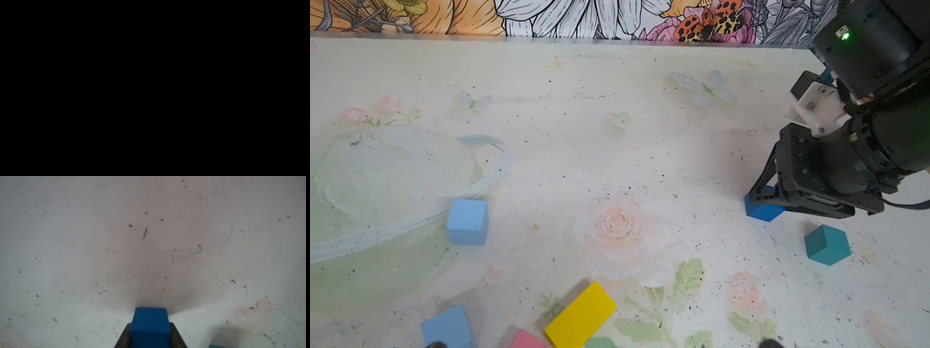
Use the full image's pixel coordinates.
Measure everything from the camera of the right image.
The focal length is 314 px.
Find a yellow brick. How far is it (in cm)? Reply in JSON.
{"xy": [580, 321], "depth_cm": 27.0}
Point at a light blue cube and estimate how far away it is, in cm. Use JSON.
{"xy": [449, 331], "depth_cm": 23.3}
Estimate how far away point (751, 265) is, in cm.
35.3
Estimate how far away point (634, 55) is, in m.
0.542
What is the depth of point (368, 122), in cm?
35.6
